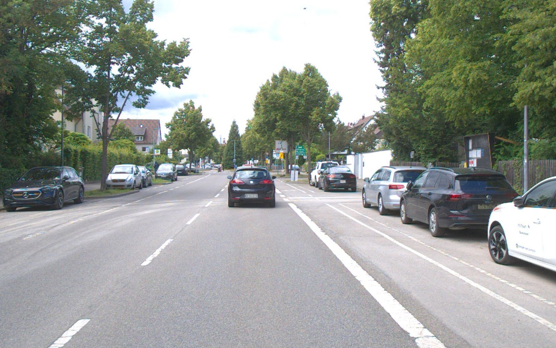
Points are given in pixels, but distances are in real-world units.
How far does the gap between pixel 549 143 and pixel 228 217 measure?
32.9 ft

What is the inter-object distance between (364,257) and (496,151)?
13.0 metres

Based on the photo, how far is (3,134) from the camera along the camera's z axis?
2587cm

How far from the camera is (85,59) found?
98.5 feet

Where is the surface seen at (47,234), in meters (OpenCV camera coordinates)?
(-5.23, 1.31, 12.55)

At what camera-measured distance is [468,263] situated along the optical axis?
29.4ft

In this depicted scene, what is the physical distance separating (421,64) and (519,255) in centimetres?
2664

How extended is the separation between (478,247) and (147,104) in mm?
23965

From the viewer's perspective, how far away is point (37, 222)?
15.4m

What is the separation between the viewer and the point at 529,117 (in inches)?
726

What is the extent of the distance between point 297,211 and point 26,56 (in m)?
17.9

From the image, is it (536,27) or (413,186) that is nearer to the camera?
(413,186)

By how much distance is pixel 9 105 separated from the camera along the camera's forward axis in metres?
28.2

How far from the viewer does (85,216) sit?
17258 mm

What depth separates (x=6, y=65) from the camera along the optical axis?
23.3m

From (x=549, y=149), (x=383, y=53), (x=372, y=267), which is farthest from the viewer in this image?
(x=383, y=53)

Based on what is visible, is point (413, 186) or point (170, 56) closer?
point (413, 186)

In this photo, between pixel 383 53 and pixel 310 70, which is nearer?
pixel 383 53

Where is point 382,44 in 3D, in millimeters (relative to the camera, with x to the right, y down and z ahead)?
(7781, -9166, 41069)

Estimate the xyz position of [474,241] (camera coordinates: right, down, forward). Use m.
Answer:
(4.07, 1.32, 11.51)

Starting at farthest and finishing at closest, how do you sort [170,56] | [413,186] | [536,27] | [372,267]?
[170,56] → [536,27] → [413,186] → [372,267]

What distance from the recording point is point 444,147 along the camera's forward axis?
2877cm

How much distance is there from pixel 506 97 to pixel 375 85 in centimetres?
2218
